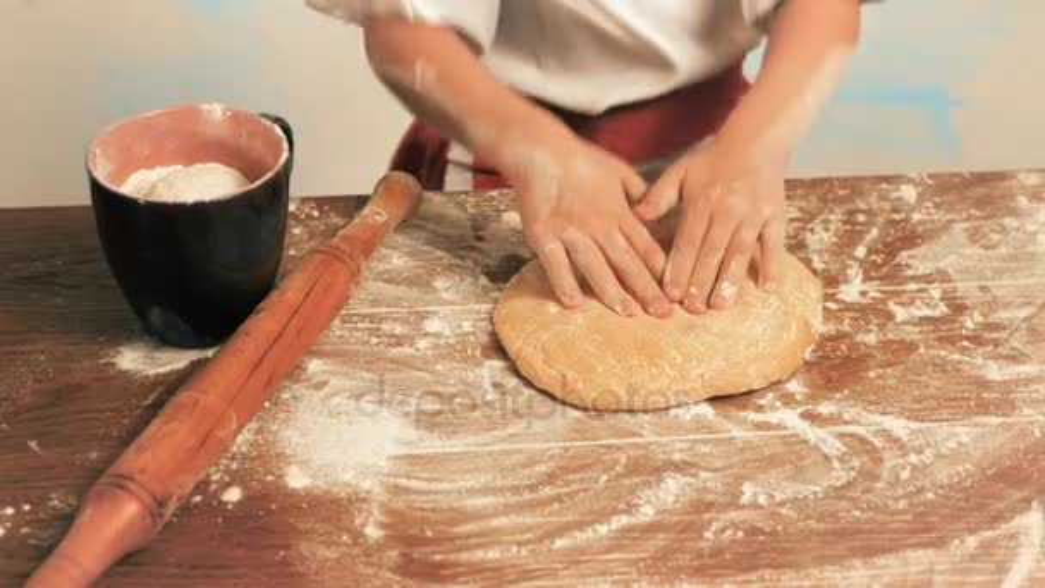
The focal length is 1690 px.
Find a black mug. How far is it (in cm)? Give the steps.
Position in the image: (193, 238)
Endpoints: (186, 346), (200, 105)
Apparent size = √((200 - 186)² + (346 - 105)²) = 241 px
Real size ≈ 11.0 cm
Depth = focal length · real size / apparent size = 1690 · 11.0 / 241 = 77.1 cm
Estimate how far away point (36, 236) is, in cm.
87.9
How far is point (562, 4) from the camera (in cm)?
87.9
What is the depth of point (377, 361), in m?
0.79
